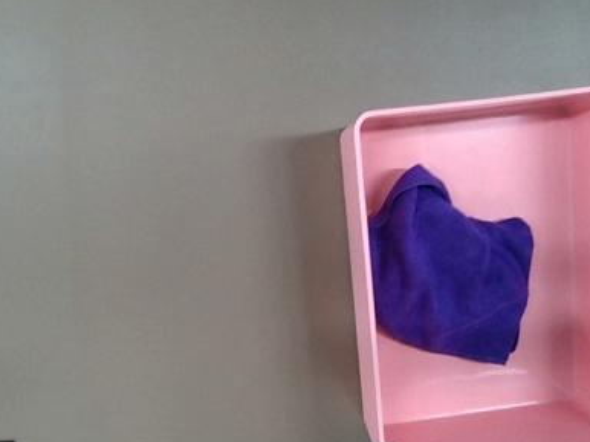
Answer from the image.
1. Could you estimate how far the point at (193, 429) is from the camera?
585 mm
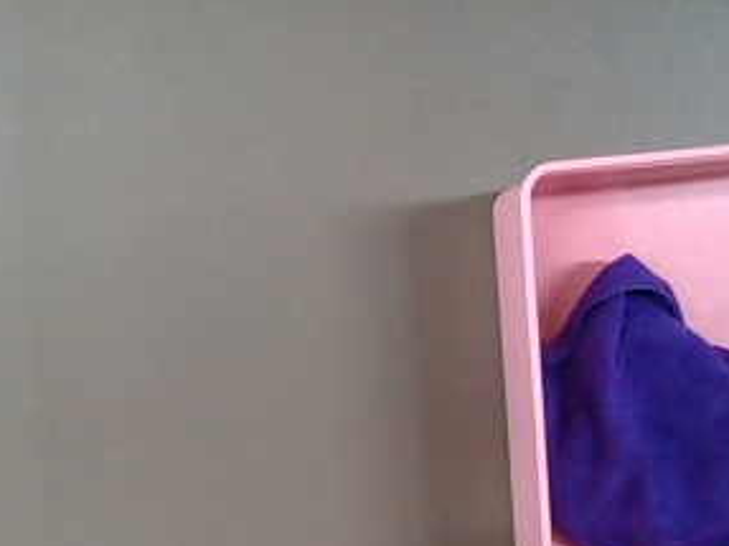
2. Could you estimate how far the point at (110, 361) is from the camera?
545 mm
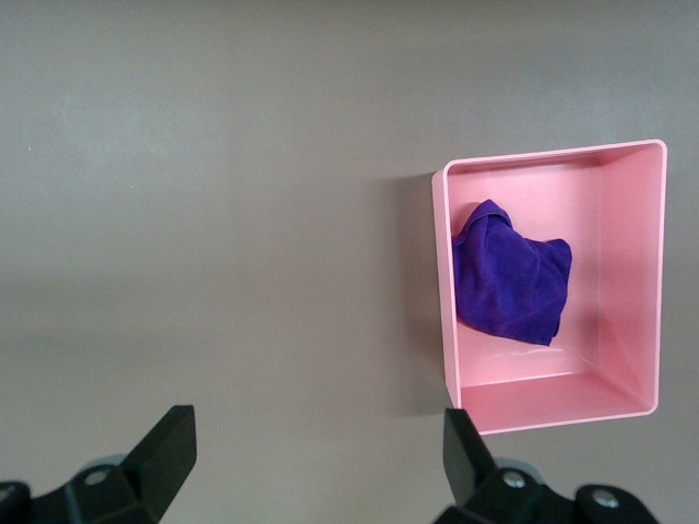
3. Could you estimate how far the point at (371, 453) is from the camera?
614 mm
